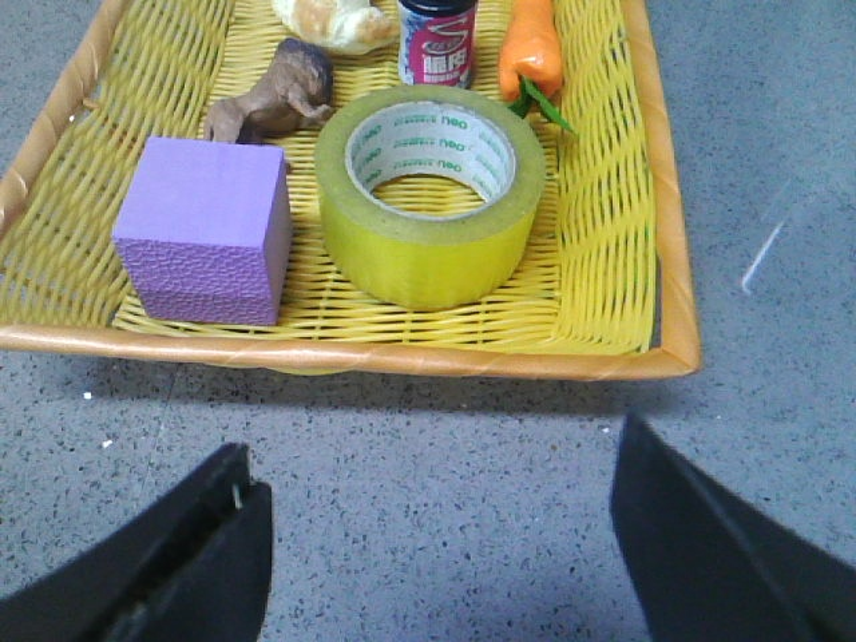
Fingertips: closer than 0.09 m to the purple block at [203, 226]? no
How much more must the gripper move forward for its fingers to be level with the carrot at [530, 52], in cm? Approx. 31.4 cm.
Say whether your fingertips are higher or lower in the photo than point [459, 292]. The fingertips are lower in the photo.
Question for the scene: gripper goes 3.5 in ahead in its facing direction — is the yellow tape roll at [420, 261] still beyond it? yes
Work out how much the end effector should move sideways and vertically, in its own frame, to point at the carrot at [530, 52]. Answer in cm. The sideways and vertical offset from the gripper's axis to the carrot at [530, 52] is 5.6 cm to the right and 7.3 cm up.
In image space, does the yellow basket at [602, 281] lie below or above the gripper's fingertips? The yellow basket at [602, 281] appears above the gripper's fingertips in the picture.
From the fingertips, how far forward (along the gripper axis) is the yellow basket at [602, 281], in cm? Around 19.4 cm to go.
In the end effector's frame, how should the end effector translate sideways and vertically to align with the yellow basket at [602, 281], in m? Move 0.079 m to the right and 0.026 m down.
